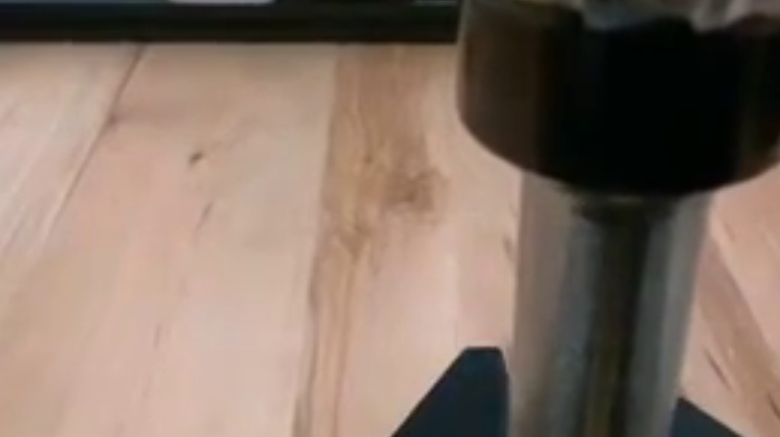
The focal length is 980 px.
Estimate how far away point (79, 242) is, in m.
0.307
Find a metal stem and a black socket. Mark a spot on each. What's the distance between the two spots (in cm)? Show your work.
Metal stem: at (609, 248), depth ≈ 6.3 cm
Black socket: at (648, 110), depth ≈ 5.9 cm
Difference across the image ≈ 0.9 cm
Depth difference = 6.3 - 5.9 = 0.4 cm
Straight-line distance = sqrt(difference across the image^2 + depth difference^2) = sqrt(0.9^2 + 0.4^2) = 1.0 cm
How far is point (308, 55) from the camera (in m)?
0.439
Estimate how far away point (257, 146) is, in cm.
36.4
